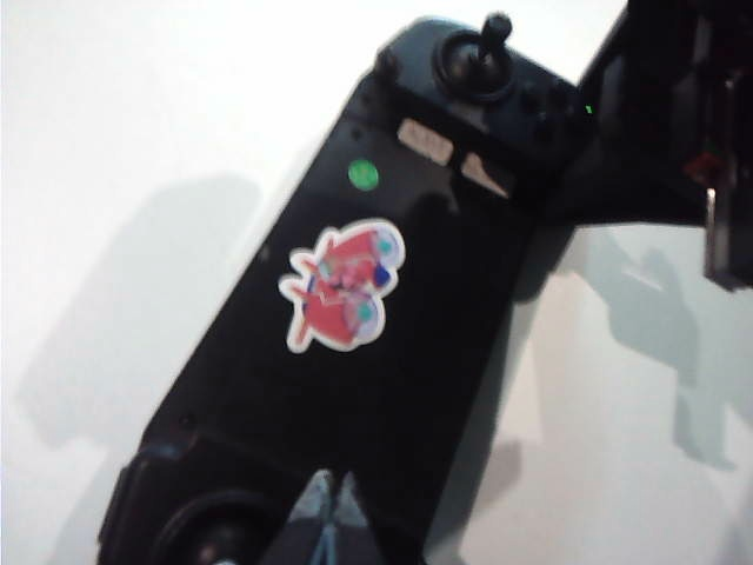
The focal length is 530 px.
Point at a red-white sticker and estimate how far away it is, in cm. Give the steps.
Pixel: (344, 279)
Endpoints: (336, 230), (354, 349)
Size in the image = √((354 - 336)² + (349 - 230)²) = 120 px
True size ≈ 3.8 cm
Depth = focal length · true size / size in the image = 530 · 3.8 / 120 = 16.8 cm
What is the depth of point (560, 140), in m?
0.190
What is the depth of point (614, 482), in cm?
19.7
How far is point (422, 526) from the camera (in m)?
0.144
